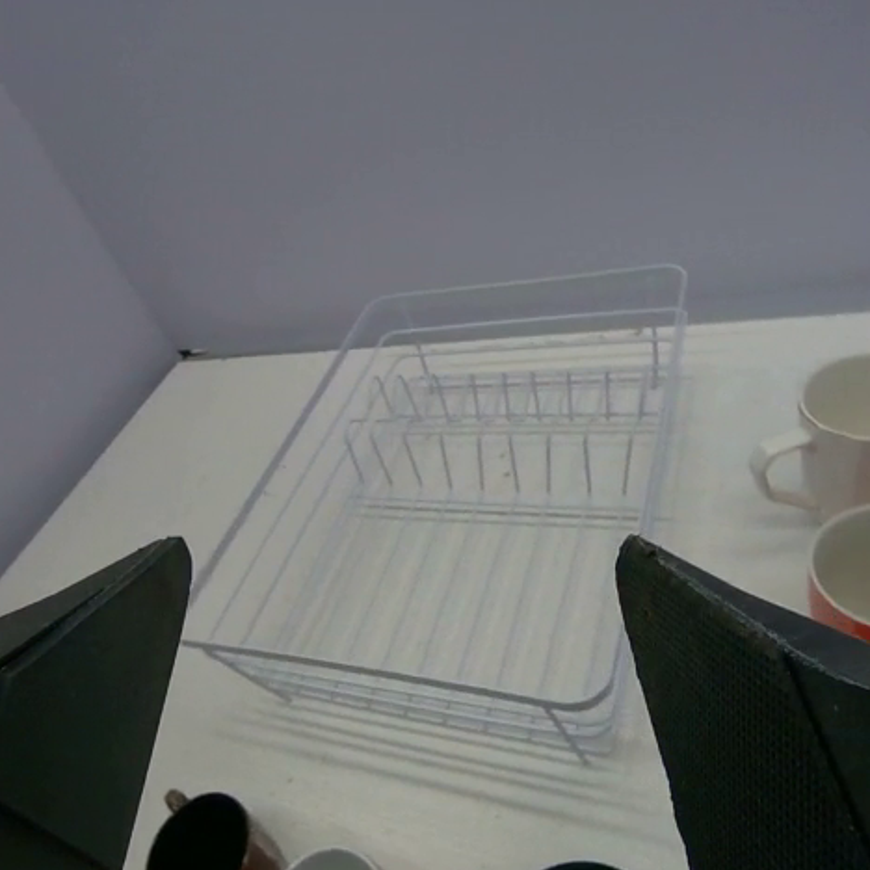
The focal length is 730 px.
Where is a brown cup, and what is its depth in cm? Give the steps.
Location: (210, 846)
Endpoints: (155, 841), (272, 841)
Size in pixels = 272 − 155 = 117 px
True size ≈ 7.0 cm
Distance = focal length × true size ÷ size in pixels = 730 × 7.0 ÷ 117 = 43.7 cm
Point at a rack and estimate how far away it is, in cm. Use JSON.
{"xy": [413, 567], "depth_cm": 62.4}
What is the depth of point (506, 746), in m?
0.480
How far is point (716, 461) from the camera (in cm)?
59.2
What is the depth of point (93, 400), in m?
0.996
